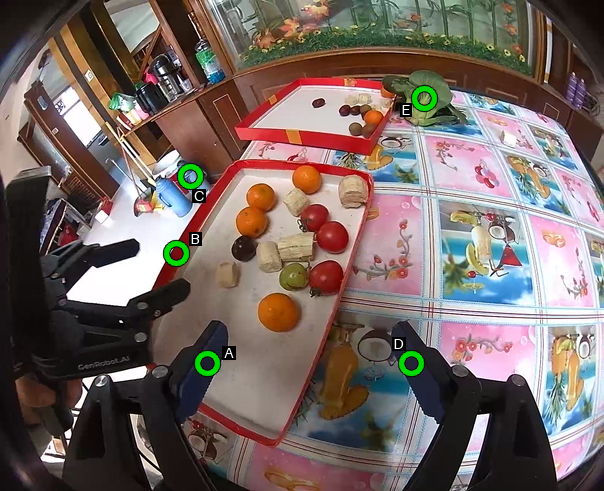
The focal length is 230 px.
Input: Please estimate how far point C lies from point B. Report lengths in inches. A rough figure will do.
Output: 55 inches
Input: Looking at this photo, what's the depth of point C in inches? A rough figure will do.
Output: 53 inches
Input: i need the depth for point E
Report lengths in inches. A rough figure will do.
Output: 11 inches
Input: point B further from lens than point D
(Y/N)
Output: Y
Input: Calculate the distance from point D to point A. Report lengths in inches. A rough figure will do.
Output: 3 inches
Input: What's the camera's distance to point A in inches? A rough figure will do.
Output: 3 inches
